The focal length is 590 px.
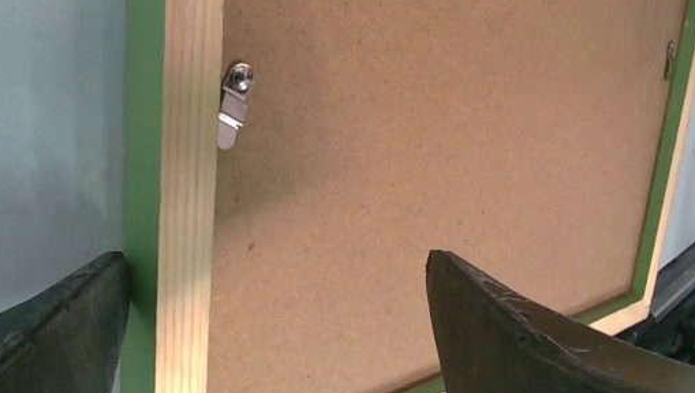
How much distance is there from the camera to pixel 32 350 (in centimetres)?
8.7

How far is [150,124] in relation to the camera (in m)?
0.130

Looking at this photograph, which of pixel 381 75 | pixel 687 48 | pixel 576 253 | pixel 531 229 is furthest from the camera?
pixel 687 48

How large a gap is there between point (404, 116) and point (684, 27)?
0.771 ft

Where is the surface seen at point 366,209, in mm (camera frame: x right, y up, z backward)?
(6, -4, -193)

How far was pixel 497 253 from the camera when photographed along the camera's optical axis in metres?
0.258

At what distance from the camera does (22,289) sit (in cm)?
12.9

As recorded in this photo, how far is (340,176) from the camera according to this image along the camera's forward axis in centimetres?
18.2

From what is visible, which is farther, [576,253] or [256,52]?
[576,253]

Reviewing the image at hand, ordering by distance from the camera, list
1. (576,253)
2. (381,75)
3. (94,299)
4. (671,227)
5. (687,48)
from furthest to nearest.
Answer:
(671,227), (687,48), (576,253), (381,75), (94,299)

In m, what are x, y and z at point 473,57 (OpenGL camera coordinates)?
(0.044, 0.050, -0.216)

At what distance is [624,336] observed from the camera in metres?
0.406

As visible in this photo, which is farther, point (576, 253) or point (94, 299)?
point (576, 253)

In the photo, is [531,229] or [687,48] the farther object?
[687,48]

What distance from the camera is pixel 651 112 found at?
34.2 centimetres

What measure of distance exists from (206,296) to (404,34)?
103mm

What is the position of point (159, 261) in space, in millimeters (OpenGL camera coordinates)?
(-44, -15, -134)

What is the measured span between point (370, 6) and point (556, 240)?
0.169m

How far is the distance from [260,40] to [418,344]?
135 mm

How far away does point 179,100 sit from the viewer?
13.0 centimetres

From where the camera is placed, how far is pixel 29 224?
5.03 inches

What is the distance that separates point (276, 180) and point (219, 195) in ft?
0.062

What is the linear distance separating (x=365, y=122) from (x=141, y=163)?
0.246ft
